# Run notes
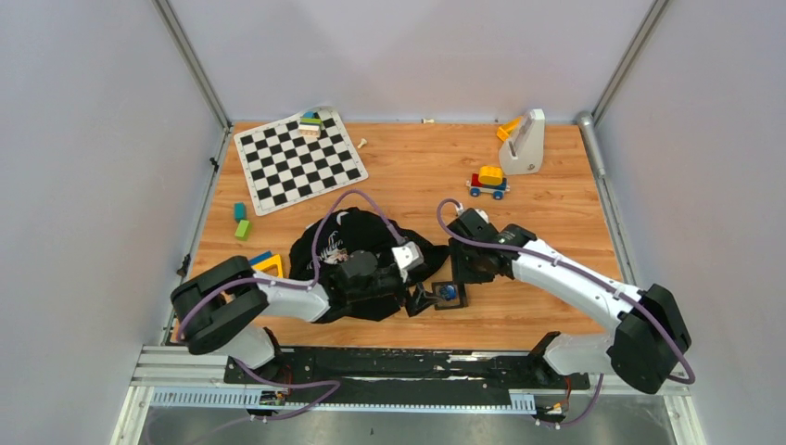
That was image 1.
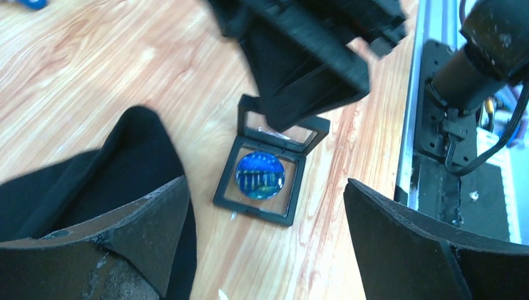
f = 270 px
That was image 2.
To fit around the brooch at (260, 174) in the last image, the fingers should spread 0.043 metres.
